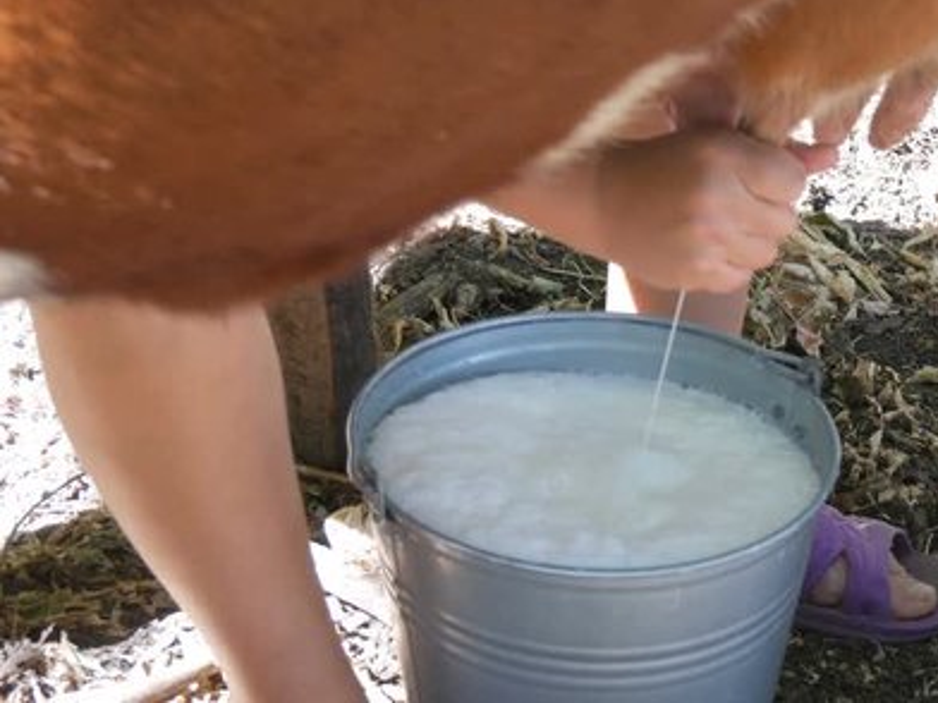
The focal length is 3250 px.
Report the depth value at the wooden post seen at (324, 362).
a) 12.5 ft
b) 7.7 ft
b)
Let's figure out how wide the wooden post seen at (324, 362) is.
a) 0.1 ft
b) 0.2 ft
b)
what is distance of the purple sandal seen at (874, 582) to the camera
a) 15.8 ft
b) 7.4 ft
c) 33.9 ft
b)
